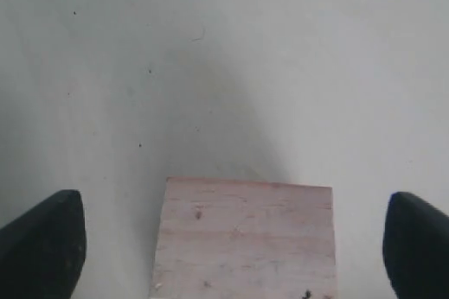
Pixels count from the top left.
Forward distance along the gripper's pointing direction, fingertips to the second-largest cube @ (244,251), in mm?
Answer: 13 millimeters
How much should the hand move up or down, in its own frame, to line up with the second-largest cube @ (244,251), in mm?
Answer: 23 millimeters down
